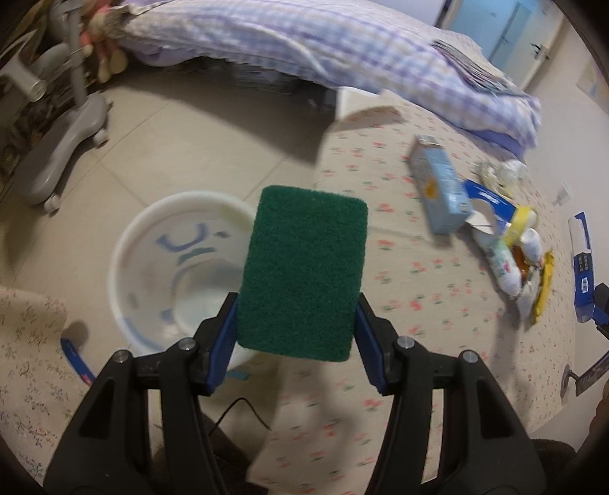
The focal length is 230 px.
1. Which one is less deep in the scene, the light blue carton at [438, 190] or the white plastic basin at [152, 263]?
The light blue carton
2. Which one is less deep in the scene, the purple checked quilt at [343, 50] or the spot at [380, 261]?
The spot at [380, 261]
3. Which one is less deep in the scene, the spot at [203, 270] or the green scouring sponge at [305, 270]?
The green scouring sponge at [305, 270]
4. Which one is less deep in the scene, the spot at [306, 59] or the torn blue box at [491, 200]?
The torn blue box at [491, 200]
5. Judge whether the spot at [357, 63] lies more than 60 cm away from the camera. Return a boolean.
False
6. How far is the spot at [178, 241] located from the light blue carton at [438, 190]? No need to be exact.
33 cm
